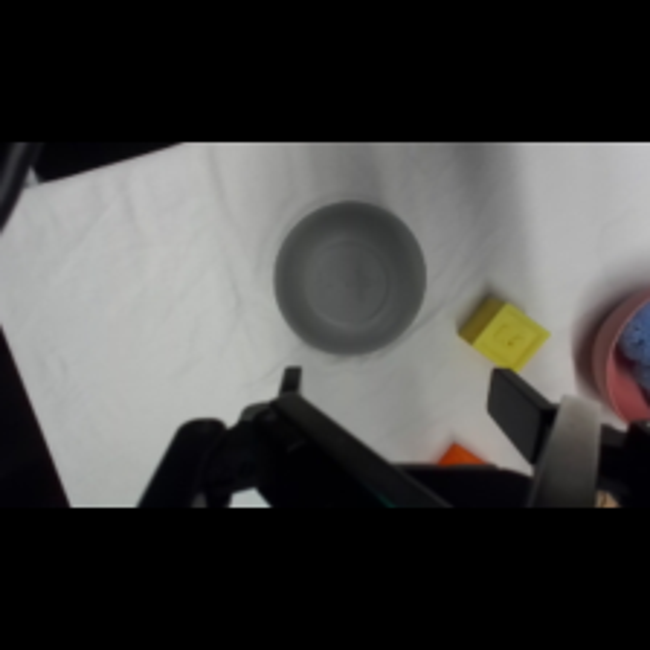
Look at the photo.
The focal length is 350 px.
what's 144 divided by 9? It's 16
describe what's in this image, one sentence A dark gripper hovers over a white cloth with an empty grey bowl, a yellow block, a partly hidden orange object and a pink container holding something blue.
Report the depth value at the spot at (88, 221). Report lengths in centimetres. 41.8 cm
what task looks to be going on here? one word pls Pick-and-place
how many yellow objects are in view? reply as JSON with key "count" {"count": 1}
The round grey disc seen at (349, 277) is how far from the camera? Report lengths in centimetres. 34.6 cm
